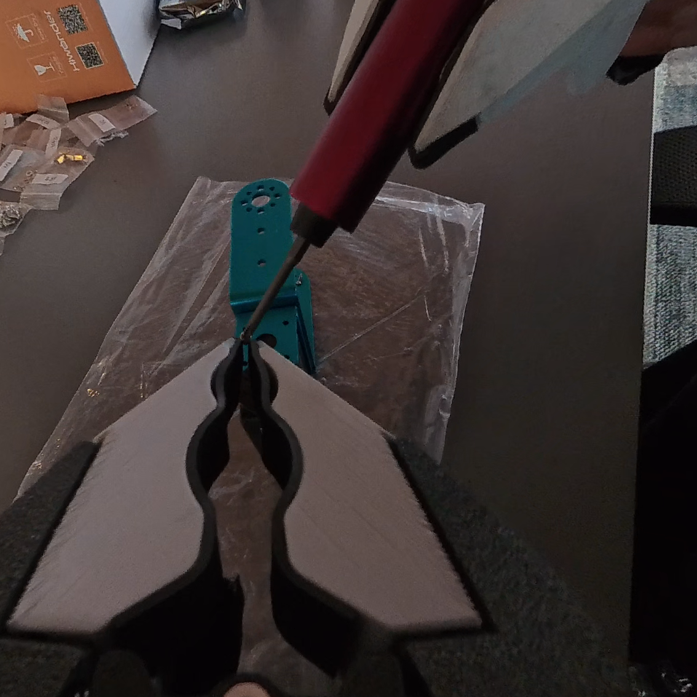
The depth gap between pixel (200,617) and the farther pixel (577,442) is 133 mm.
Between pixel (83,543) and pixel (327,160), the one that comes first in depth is pixel (83,543).
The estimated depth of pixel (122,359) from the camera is 236 mm.
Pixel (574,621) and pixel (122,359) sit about 224 mm from each other.
